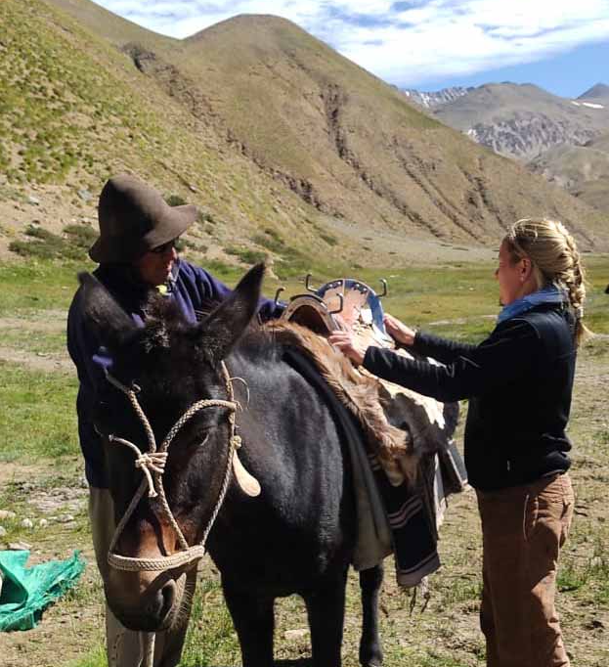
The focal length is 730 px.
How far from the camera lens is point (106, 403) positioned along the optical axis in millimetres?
2376

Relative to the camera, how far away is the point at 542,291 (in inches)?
126

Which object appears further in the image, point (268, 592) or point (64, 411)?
point (64, 411)

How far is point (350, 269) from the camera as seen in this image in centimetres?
4748

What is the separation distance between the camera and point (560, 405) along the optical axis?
10.6 feet

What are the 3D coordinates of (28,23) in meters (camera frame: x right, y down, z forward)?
(-16.38, -18.33, 46.29)

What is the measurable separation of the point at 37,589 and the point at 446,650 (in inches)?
112

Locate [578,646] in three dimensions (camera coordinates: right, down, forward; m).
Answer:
(1.74, 1.99, 4.43)

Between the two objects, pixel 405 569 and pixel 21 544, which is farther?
pixel 21 544

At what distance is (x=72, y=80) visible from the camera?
42.7 meters

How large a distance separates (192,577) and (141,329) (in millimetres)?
1010

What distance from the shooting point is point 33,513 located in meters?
6.88

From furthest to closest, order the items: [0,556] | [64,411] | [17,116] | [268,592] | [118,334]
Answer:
[17,116], [64,411], [0,556], [268,592], [118,334]

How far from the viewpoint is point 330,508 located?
306cm

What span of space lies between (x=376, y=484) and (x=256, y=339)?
870mm

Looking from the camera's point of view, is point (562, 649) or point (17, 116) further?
point (17, 116)

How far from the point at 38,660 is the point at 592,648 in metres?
3.47

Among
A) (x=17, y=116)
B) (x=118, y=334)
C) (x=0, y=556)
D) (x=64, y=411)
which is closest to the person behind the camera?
(x=118, y=334)

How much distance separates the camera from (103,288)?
260 cm

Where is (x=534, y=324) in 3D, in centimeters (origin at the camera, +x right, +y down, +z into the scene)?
(96, -4, 303)

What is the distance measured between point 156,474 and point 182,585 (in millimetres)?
428

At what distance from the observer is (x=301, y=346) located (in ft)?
11.2

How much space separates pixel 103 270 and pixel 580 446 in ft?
22.8
